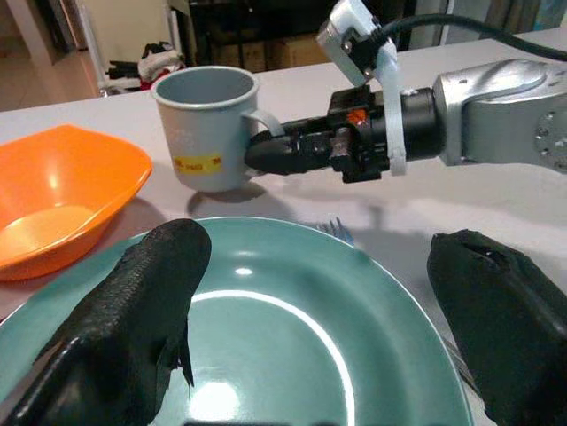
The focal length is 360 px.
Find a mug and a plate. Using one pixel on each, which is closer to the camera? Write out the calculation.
Mug: pixel (204, 123), depth ≈ 25.9 cm
Plate: pixel (292, 337), depth ≈ 20.0 cm
Compare the depths: 20.0 < 25.9
Answer: plate
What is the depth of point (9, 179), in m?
0.296
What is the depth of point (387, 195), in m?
0.317
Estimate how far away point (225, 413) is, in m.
0.173
